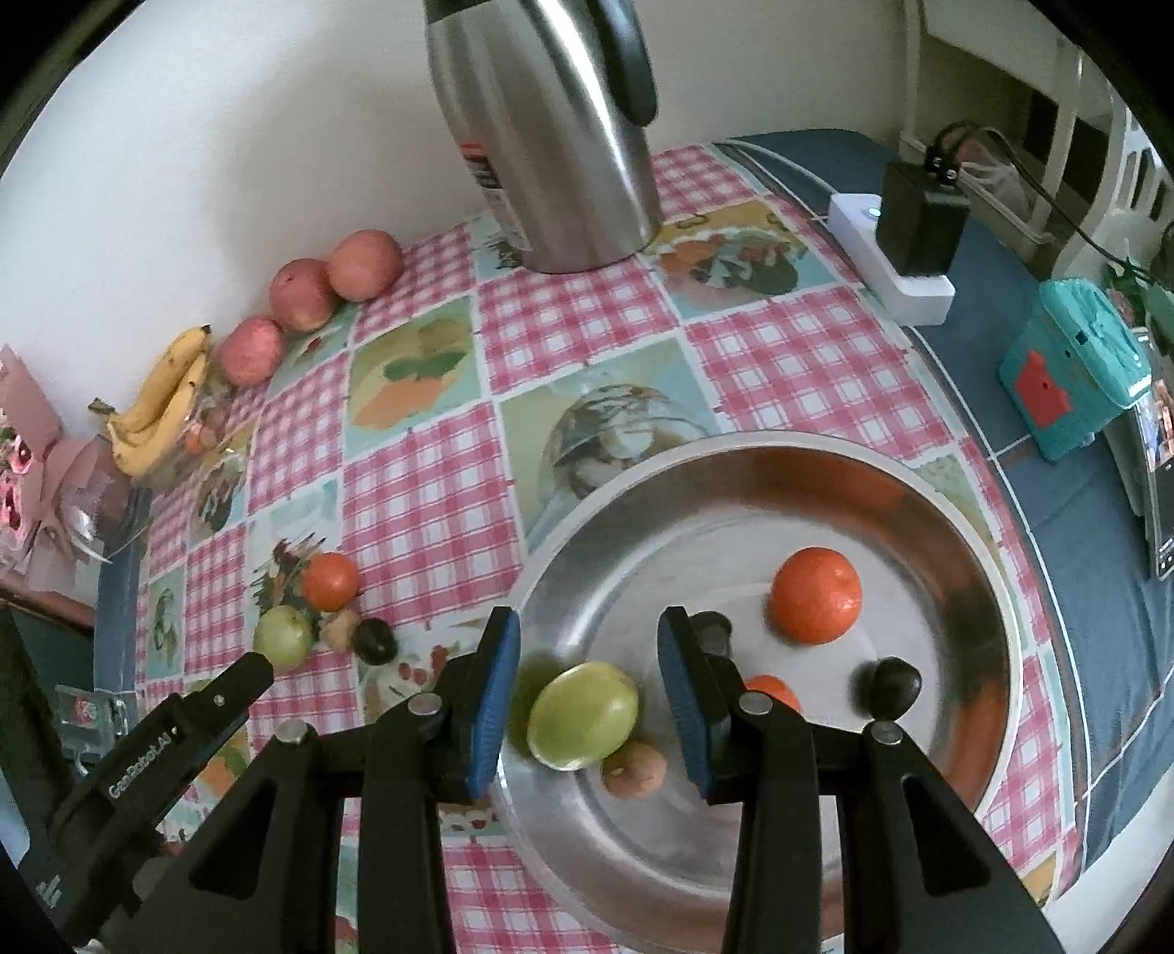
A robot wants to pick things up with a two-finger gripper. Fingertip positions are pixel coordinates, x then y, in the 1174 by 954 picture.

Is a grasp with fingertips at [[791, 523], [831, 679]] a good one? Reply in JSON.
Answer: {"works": true}

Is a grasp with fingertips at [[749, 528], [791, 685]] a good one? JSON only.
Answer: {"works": false, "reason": "slips"}

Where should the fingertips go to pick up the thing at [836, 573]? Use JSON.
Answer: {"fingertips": [[773, 543], [844, 659]]}

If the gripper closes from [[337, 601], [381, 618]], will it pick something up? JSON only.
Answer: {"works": false, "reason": "too_narrow"}

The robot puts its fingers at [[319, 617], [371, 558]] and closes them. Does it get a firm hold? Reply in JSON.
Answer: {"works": true}

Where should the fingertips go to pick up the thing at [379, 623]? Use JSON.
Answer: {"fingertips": [[340, 674], [364, 539]]}

